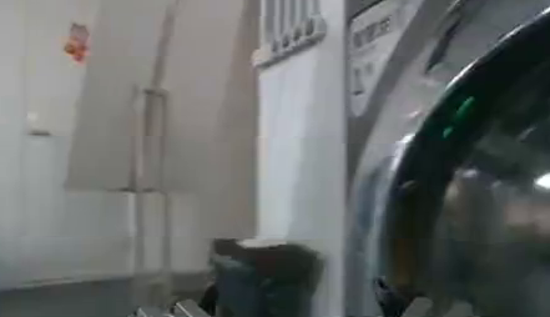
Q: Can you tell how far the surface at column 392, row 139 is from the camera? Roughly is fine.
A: 0.42 m
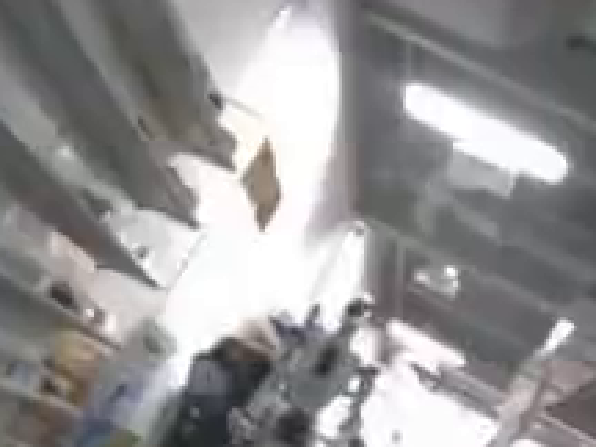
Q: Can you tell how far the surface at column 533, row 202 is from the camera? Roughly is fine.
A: 7.69 m
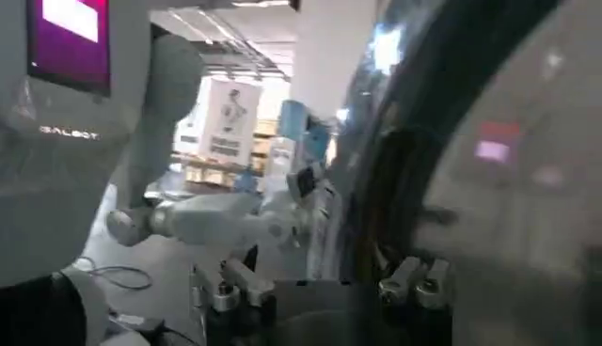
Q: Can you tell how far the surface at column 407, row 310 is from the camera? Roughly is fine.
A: 0.14 m
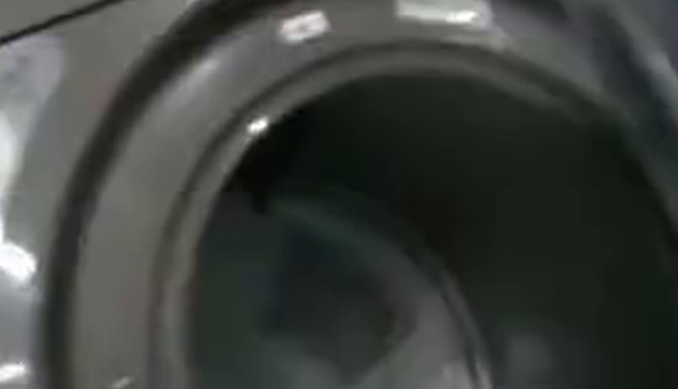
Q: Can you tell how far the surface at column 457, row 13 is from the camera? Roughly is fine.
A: 0.62 m
